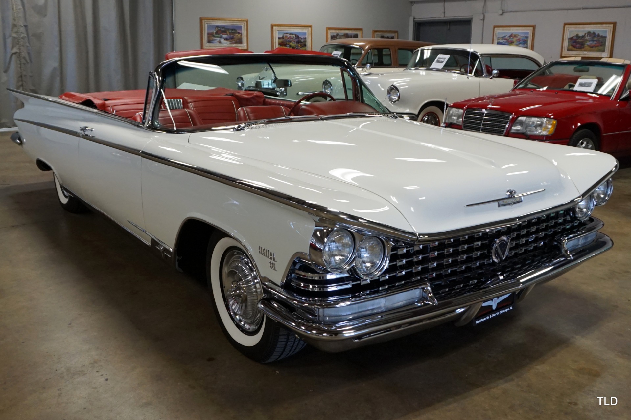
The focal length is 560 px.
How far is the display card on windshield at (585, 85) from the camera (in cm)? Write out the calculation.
Edge pixels: (575, 84), (596, 85)
Physical span ≈ 23.0 cm
Span in pixels = √((596 - 575)² + (85 - 84)²) = 21 px
Depth = focal length · physical span / span in pixels = 560 · 23.0 / 21 = 613.3 cm
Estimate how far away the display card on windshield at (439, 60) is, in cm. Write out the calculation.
Edge pixels: (430, 68), (450, 54)
Physical span ≈ 33.6 cm
Span in pixels = √((450 - 430)² + (68 - 54)²) = 24 px
Depth = focal length · physical span / span in pixels = 560 · 33.6 / 24 = 784.0 cm
